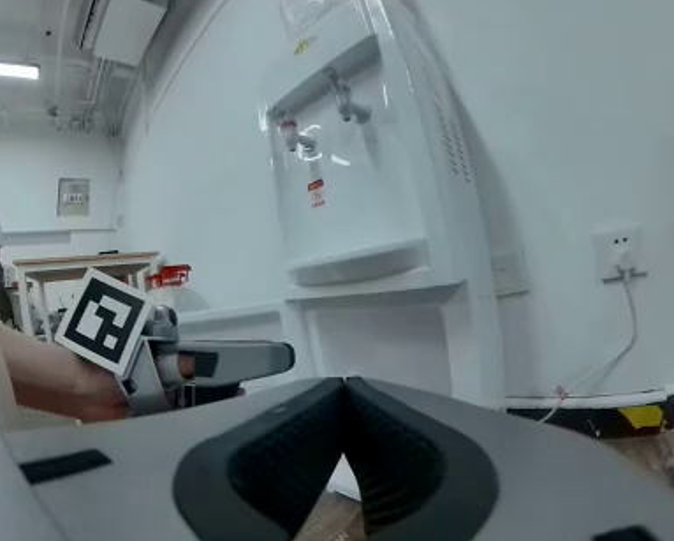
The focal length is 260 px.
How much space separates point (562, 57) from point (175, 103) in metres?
2.26

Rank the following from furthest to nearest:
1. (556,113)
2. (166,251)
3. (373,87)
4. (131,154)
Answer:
(131,154), (166,251), (556,113), (373,87)

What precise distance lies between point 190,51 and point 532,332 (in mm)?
2458

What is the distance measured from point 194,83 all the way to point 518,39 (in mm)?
1798

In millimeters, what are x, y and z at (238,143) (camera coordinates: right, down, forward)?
(-428, -536, 1029)

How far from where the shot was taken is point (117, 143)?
3.23 m

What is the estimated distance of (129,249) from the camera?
289.2cm

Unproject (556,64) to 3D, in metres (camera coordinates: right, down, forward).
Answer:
(0.432, -0.397, 0.334)

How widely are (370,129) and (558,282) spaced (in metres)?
0.43

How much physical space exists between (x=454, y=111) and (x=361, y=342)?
534 mm

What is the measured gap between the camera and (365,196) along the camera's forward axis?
1.181 feet

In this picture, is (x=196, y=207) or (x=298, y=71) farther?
(x=196, y=207)

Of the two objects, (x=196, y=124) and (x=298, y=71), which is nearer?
(x=298, y=71)

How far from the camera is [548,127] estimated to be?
0.38m

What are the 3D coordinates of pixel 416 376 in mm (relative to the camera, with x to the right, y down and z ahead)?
(163, 223, 526)

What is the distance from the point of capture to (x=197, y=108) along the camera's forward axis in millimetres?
1315

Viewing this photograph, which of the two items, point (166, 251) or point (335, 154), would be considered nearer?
point (335, 154)

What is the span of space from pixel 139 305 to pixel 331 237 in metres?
0.28

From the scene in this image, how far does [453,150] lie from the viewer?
0.37m

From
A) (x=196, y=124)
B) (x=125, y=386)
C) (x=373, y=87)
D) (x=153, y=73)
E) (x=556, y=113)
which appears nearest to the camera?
(x=125, y=386)

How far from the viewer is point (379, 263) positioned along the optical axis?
30.2 centimetres

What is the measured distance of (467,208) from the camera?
1.252 feet

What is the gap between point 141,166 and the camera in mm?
2300
